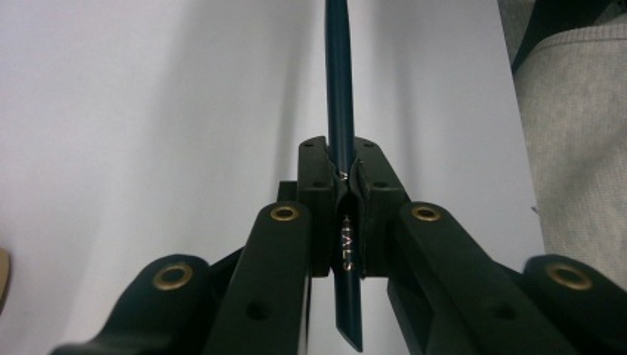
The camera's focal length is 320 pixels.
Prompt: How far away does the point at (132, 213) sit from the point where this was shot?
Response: 0.167 meters

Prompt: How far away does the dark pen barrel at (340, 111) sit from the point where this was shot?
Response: 0.104 meters

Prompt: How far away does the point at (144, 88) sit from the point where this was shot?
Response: 0.199 meters

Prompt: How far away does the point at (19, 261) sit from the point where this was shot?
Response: 0.160 meters

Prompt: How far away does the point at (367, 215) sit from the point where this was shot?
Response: 0.083 meters

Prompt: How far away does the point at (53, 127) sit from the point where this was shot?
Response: 0.191 meters

